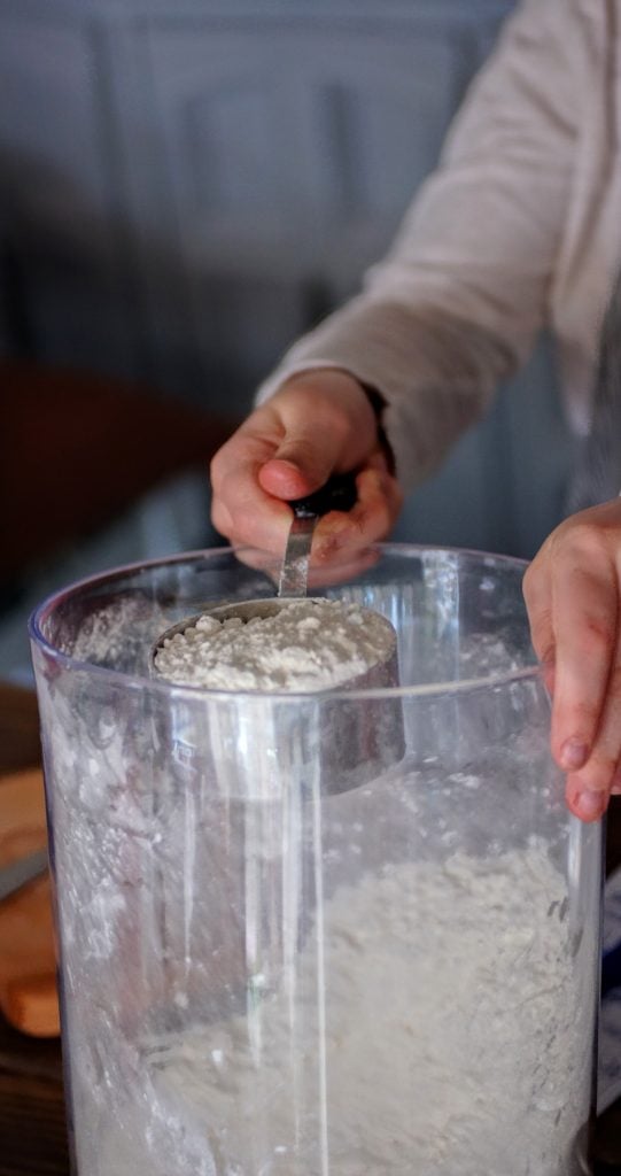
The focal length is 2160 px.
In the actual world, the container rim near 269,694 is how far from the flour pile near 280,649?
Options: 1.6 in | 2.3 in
2.3 in
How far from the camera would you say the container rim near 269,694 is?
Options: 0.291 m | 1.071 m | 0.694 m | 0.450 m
0.694 m
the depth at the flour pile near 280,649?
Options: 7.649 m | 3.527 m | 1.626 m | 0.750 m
0.750 m
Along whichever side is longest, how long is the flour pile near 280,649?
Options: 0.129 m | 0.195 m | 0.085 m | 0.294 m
0.085 m
